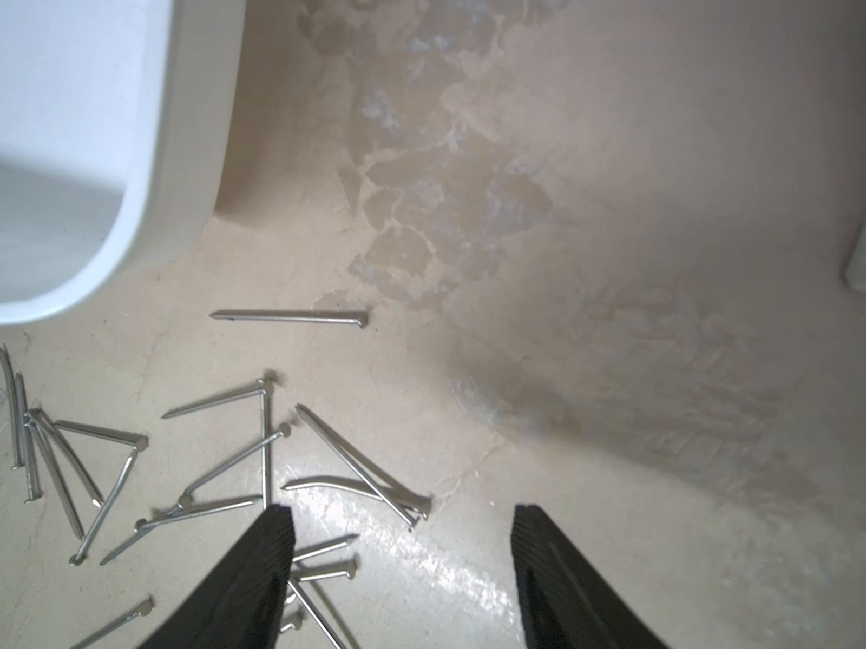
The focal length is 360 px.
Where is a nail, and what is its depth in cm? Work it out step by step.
Position in the image: (78, 557)
Edge pixels: (73, 566), (137, 452)
Size in pixels = sqrt((137 - 73)^2 + (566 - 452)^2) = 131 px
Actual size ≈ 7.4 cm
Depth = focal length * actual size / size in pixels = 360 * 7.4 / 131 = 20.3 cm
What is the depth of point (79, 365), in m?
0.221
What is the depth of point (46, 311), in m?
0.102
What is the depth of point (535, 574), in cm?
8.2
